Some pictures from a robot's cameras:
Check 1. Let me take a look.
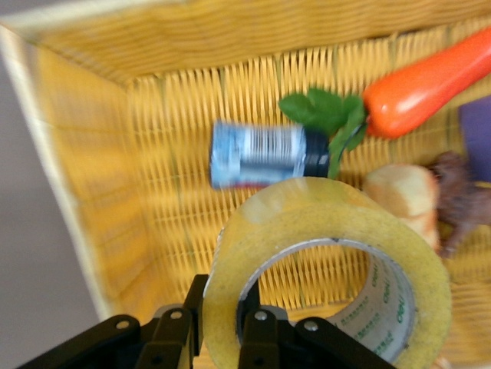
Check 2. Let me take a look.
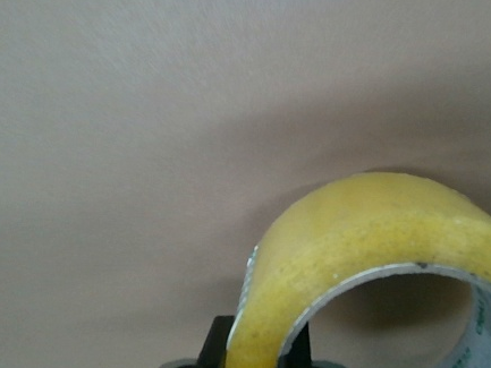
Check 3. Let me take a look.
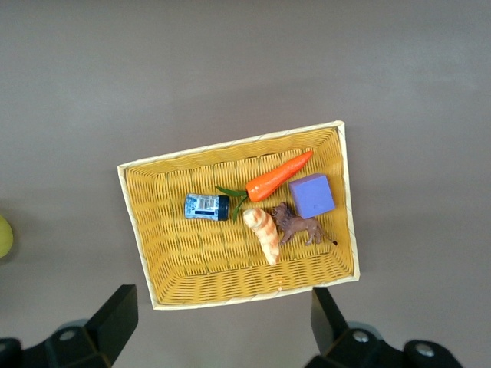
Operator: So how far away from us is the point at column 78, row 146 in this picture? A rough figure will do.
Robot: 56 cm.
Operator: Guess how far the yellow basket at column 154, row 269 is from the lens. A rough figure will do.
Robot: Roughly 56 cm from the viewpoint.
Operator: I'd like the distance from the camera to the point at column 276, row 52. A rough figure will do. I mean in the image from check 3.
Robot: Looks like 54 cm.
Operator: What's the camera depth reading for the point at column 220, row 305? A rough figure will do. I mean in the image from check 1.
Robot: Maybe 13 cm.
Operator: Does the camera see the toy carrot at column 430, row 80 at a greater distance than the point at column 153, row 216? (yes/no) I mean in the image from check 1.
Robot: No
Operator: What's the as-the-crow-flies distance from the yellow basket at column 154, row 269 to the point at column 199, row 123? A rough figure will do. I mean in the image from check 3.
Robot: I get 29 cm.
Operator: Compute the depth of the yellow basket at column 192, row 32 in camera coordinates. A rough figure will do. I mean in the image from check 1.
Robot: Its depth is about 19 cm.
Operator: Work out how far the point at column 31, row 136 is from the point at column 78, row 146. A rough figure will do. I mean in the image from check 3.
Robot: I'd say 9 cm.
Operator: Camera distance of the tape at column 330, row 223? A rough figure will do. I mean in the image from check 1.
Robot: The camera is 12 cm from the tape at column 330, row 223.
